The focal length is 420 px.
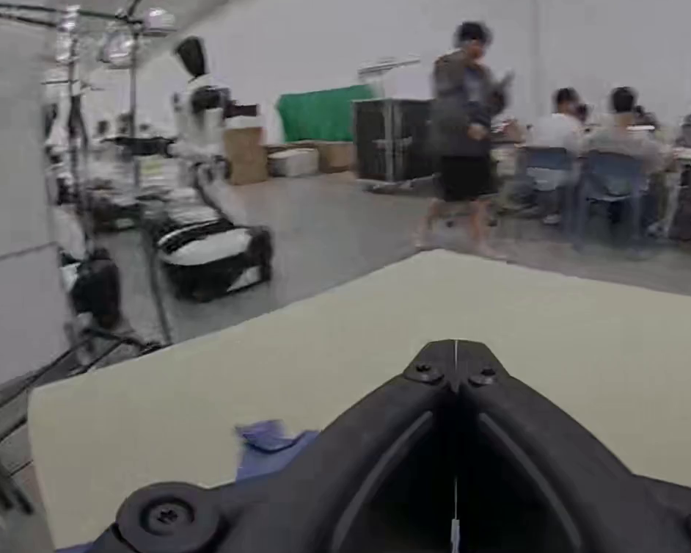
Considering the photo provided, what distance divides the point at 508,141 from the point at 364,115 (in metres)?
2.279

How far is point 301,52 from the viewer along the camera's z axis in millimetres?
9287

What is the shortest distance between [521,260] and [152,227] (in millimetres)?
2778

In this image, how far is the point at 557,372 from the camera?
0.792 metres

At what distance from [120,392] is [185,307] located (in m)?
1.683

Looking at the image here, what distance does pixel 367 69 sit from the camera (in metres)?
7.889

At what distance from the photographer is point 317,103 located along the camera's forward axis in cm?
875.9

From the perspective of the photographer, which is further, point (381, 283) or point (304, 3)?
point (304, 3)

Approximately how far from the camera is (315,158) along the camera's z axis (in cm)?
794.8

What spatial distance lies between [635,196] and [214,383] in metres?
2.890

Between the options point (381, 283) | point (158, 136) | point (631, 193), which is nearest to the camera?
point (381, 283)

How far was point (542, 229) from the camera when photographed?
3.534 meters

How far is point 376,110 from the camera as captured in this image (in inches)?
205.98

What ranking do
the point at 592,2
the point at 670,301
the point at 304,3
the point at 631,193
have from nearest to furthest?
the point at 670,301
the point at 631,193
the point at 592,2
the point at 304,3

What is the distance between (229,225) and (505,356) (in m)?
2.179

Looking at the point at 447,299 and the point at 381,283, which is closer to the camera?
the point at 447,299

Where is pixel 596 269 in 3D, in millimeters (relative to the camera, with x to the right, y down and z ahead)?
(1655, 19, 2468)

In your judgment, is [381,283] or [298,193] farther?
[298,193]

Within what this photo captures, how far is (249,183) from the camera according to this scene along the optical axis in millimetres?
7140

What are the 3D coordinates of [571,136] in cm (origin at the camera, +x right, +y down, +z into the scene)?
(178.1, -106.9, 283.3)

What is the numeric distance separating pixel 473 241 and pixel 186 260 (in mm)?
2203

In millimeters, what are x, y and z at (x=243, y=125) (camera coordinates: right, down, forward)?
(-1918, -2584, 7137)

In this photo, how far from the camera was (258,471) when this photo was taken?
652 mm
